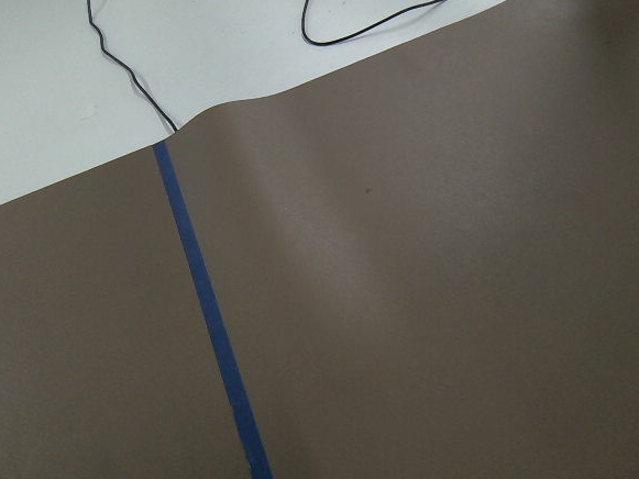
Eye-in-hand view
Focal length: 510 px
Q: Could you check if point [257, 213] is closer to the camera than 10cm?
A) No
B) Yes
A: A) No
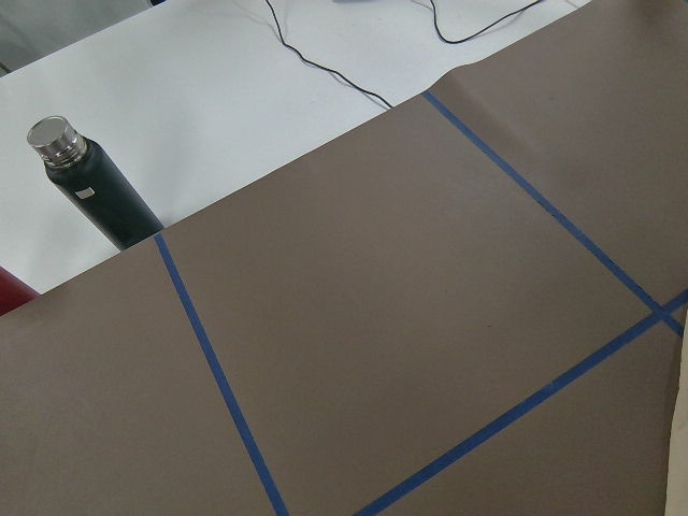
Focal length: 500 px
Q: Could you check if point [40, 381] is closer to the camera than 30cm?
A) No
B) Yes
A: A) No
